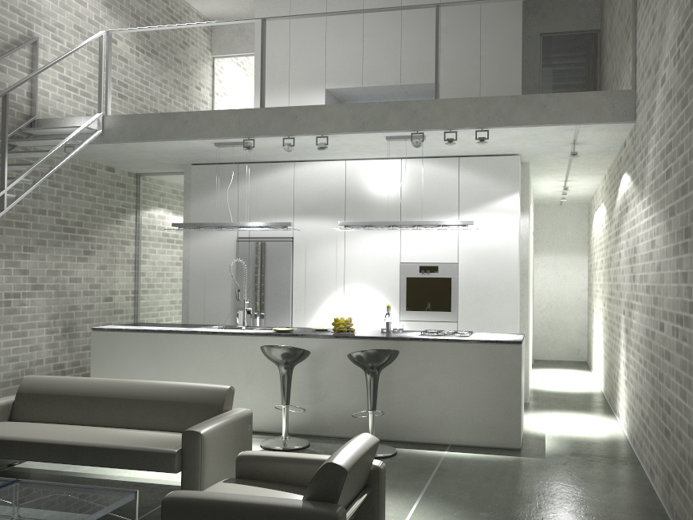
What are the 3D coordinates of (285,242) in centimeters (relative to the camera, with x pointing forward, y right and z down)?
(890, -76, -21)

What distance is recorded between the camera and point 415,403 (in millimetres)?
6524

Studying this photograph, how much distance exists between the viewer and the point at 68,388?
5.57m

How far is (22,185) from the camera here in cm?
807

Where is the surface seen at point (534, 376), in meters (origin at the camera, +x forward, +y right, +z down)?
(11.20, 3.01, 1.86)

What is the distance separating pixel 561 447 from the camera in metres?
6.41

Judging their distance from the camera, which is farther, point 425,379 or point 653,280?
point 425,379

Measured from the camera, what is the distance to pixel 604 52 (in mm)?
10047

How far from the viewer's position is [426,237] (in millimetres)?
8458

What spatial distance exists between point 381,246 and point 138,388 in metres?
3.93

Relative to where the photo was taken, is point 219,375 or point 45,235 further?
point 45,235

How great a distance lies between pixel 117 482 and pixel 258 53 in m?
7.93

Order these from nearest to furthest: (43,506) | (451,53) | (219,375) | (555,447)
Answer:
(43,506)
(555,447)
(219,375)
(451,53)

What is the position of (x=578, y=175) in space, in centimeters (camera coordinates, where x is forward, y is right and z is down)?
(981, 325, -118)

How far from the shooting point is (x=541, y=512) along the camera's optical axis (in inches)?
181

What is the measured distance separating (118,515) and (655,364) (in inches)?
153

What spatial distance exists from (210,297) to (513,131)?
4.44 metres

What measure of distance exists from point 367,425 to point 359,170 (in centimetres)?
337

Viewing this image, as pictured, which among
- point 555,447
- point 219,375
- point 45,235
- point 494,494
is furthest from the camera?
point 45,235

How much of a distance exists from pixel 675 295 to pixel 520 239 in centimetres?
431

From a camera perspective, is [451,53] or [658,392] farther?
[451,53]

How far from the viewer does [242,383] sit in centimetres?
700

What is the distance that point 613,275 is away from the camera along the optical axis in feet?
27.5
